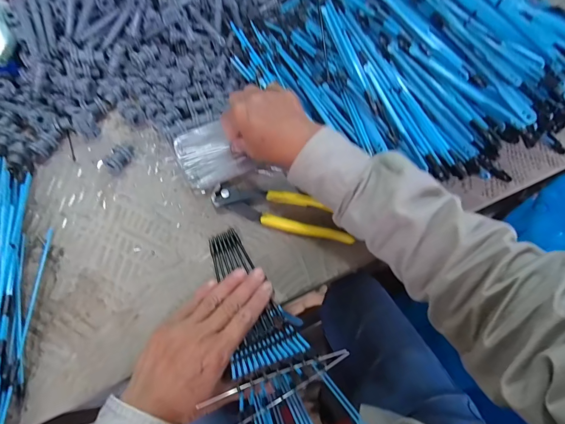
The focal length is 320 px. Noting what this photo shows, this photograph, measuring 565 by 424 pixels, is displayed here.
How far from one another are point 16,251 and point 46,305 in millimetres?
70

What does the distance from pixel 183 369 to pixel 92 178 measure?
257 mm

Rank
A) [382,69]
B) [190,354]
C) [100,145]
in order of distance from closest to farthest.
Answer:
[190,354]
[382,69]
[100,145]

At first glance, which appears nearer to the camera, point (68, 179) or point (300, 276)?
point (300, 276)

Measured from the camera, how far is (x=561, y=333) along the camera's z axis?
20.0 centimetres

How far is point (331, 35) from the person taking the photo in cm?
40.3

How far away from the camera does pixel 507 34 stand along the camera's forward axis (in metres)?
0.342

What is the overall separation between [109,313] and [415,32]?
44.0cm

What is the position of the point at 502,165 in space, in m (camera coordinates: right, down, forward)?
(0.289, -0.062, 0.422)

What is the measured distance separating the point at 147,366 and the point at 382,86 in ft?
1.213

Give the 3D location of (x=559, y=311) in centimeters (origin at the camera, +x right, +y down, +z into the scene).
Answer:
(17.5, 6.2, 20.2)

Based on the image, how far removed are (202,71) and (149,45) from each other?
95 millimetres

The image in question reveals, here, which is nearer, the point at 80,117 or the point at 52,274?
the point at 52,274

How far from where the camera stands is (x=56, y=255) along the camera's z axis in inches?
13.45

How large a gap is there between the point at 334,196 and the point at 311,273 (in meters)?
0.093

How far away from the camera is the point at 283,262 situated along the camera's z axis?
1.151 feet

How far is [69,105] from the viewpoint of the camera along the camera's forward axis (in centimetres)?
42.0

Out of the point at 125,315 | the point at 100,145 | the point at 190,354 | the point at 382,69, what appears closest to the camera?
the point at 190,354

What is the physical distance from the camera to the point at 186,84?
0.443 meters

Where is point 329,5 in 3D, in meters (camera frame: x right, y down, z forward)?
(0.059, -0.258, 0.400)

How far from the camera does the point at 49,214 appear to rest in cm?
36.5

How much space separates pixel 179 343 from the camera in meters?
0.279

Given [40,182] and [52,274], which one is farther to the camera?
[40,182]
